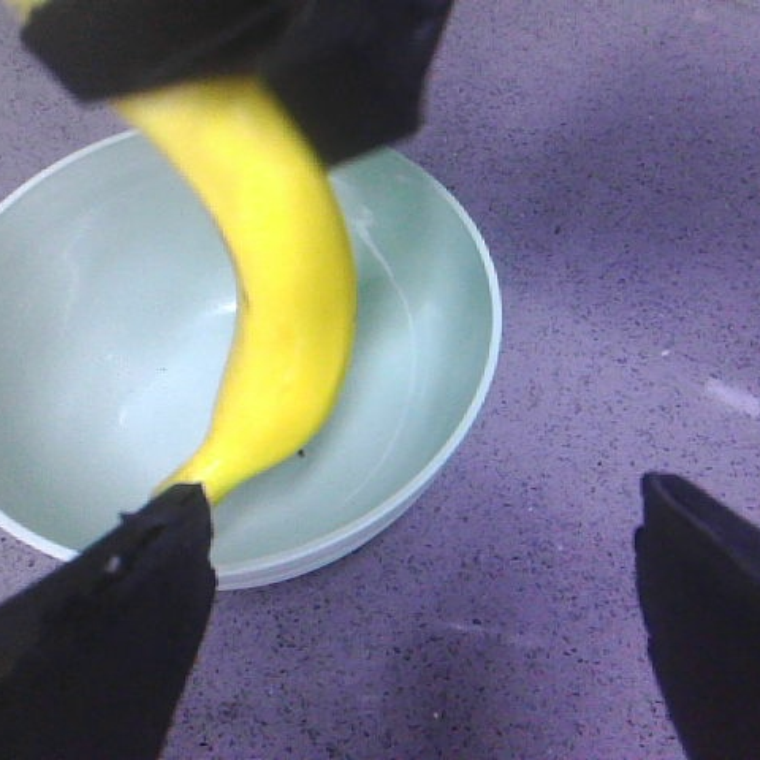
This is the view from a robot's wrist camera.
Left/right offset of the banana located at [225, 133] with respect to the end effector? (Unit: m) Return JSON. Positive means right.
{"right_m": -0.050}
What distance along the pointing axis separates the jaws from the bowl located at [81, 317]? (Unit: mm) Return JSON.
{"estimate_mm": 213}
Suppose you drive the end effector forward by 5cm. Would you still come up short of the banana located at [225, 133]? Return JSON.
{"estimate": true}
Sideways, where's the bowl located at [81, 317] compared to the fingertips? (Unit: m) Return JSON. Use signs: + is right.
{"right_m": -0.137}
